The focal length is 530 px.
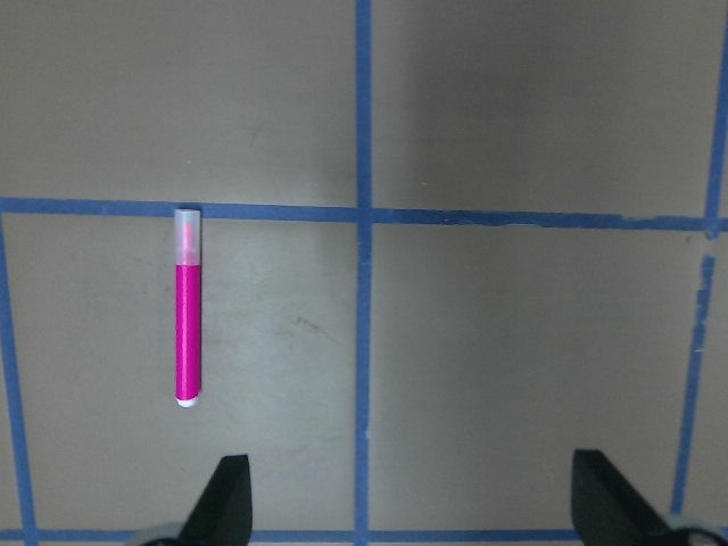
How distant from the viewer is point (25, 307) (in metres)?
0.36

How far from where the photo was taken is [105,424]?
0.37 m

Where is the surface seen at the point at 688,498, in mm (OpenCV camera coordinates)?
(248, 173, 405)

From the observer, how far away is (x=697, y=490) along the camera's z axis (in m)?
0.40

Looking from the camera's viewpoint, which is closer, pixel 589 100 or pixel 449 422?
pixel 589 100

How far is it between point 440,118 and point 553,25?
0.301ft

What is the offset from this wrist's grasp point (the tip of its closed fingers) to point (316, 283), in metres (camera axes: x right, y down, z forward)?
(-0.047, -0.052, 0.201)

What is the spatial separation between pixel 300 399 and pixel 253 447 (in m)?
0.05

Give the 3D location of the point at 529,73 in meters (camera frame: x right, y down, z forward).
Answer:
(0.105, -0.131, 0.342)

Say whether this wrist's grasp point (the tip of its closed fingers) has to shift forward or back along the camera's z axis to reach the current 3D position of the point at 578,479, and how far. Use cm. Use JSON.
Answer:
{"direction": "back", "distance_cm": 2.0}

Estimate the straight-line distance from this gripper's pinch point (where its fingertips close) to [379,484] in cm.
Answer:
25.1

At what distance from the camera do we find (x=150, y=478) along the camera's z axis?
0.38 m

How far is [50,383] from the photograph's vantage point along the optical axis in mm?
367

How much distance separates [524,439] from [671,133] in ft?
0.78

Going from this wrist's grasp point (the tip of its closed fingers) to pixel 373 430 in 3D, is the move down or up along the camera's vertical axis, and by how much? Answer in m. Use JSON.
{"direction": "down", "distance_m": 0.056}

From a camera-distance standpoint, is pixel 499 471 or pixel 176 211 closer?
pixel 176 211

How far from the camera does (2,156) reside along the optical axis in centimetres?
33.8

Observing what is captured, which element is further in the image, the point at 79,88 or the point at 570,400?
the point at 570,400

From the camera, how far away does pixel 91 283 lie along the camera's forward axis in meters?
0.35

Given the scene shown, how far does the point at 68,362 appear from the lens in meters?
0.36

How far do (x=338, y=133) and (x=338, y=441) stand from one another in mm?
218

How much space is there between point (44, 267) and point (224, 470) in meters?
0.29

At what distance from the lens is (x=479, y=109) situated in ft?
1.13

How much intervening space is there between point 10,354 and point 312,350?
0.678ft

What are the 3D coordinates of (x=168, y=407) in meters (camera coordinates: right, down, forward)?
(-0.140, 0.094, 0.374)
